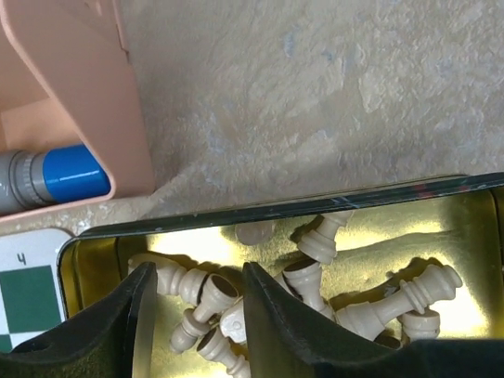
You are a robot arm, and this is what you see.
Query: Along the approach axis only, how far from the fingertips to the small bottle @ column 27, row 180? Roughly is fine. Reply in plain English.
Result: The forward offset of the small bottle @ column 27, row 180 from the gripper's fingertips along the gripper's pointing direction is 5 centimetres.
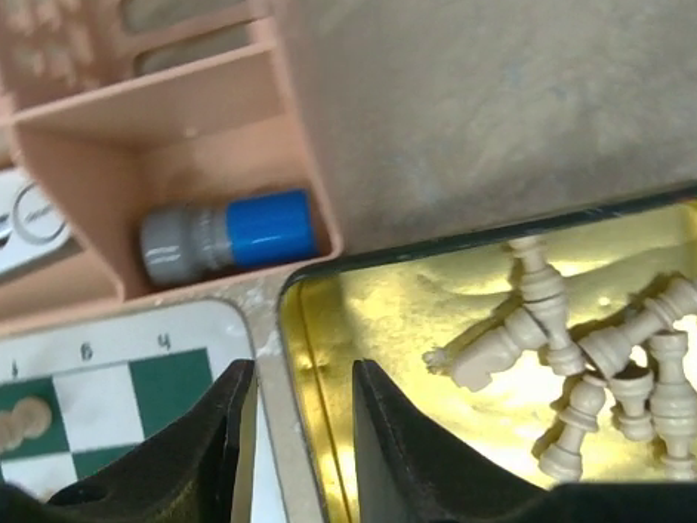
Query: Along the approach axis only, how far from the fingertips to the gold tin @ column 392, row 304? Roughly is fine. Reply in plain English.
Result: The forward offset of the gold tin @ column 392, row 304 from the gripper's fingertips along the gripper's pointing direction is 8 centimetres.
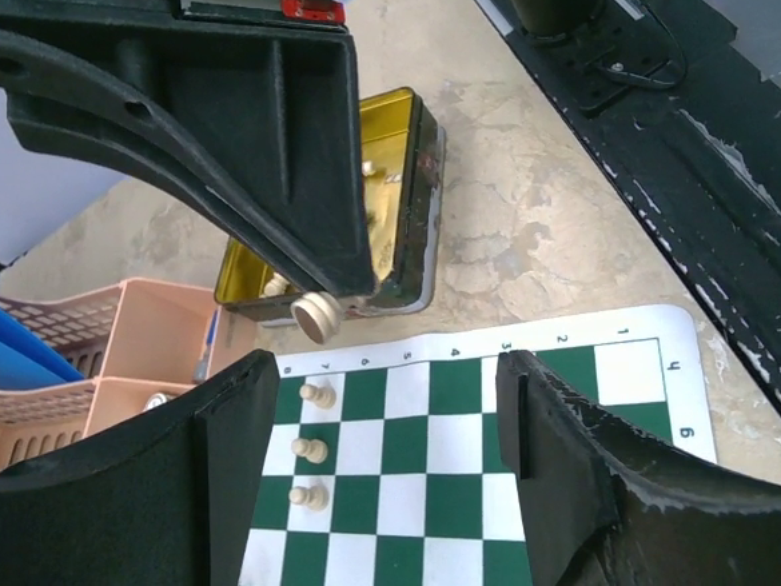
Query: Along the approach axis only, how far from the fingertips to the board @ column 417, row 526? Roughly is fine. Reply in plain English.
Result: The forward offset of the board @ column 417, row 526 from the gripper's fingertips along the gripper's pointing direction is 4 centimetres.
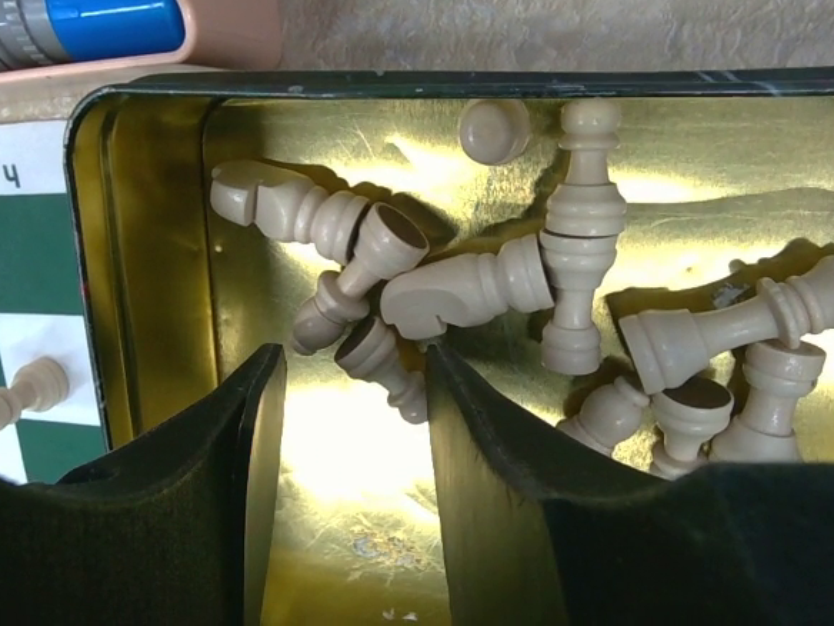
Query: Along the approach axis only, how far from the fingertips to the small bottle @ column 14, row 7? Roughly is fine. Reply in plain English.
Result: The forward offset of the small bottle @ column 14, row 7 from the gripper's fingertips along the gripper's pointing direction is 5 centimetres.
